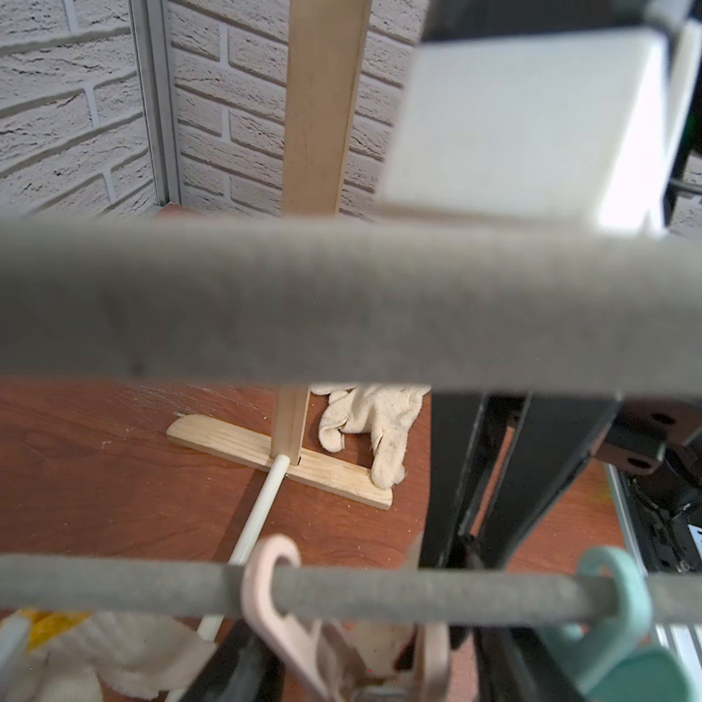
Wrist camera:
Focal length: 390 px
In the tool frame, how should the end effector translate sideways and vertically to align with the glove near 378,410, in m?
Move 0.006 meters left and 0.153 meters down.
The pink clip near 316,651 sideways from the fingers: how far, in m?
Something like 0.013 meters left.
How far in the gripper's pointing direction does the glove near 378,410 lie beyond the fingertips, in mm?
Estimated 303 millimeters.
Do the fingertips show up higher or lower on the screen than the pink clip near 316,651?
The fingertips are higher in the picture.
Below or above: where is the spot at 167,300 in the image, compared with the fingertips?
The spot at 167,300 appears above the fingertips in the image.
